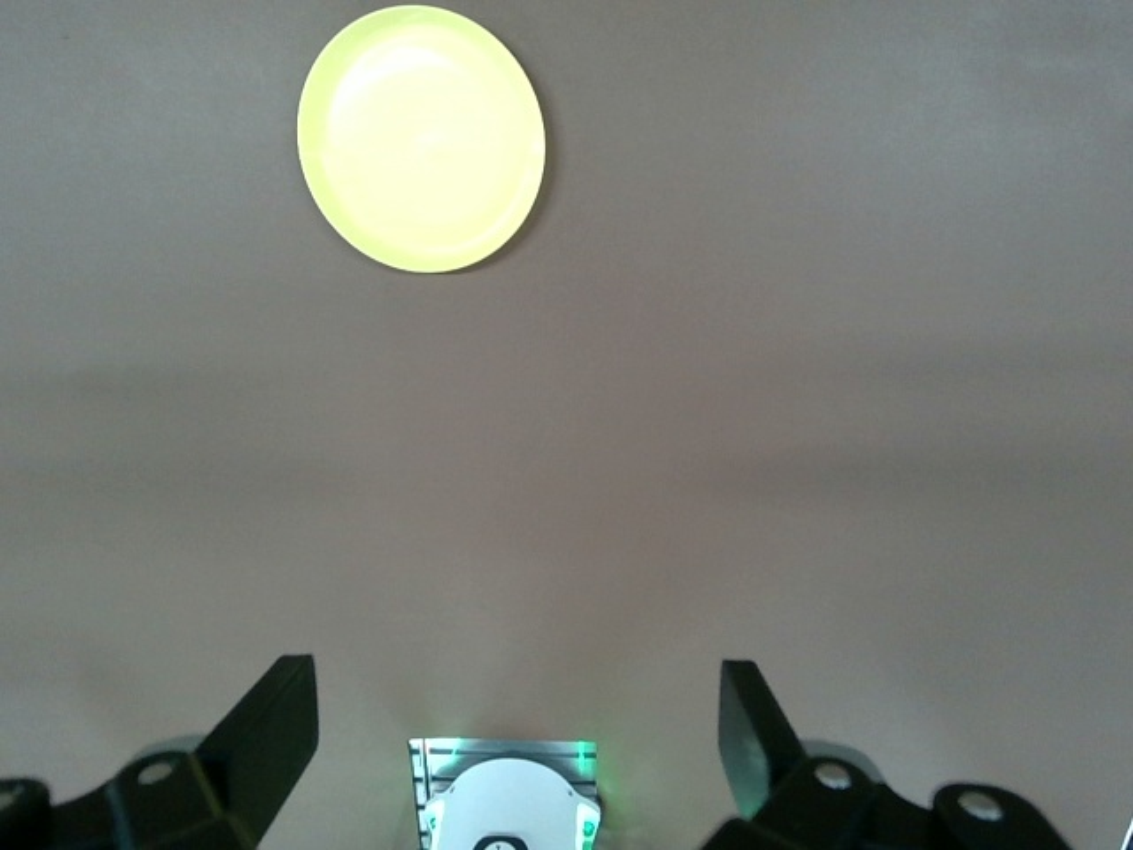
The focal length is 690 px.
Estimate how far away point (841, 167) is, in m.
0.517
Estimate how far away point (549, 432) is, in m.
0.595
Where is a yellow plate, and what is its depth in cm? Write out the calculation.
Pixel: (422, 140)
Endpoints: (327, 45), (514, 232)
Size in the image = √((514 − 327)² + (232 − 45)²) = 264 px
Actual size ≈ 18.5 cm
Distance = focal length × actual size ÷ size in the image = 690 × 18.5 ÷ 264 = 48.4 cm
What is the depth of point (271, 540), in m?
0.639
